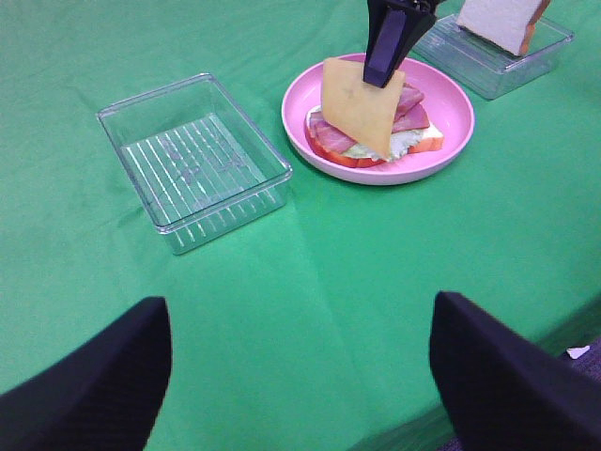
Give me the range from the camera to pixel (517, 303). Report lengths in centimeters. Answer in JSON.
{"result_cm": 39.5}
I want the depth gap: how far behind pixel (322, 399) is pixel (545, 281) in centimeters? Answer in JSON.
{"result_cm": 6.3}
How far back from the lens is pixel (367, 401) in centimeters? Answer in JSON.
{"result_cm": 34.5}
Would you say pixel (23, 388) is behind pixel (208, 115), depth-wise, from the camera's view? Answer in JSON.
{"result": false}
camera to pixel (19, 117) distance pls
Report lengths in centimeters. Answer in JSON.
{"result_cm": 56.6}
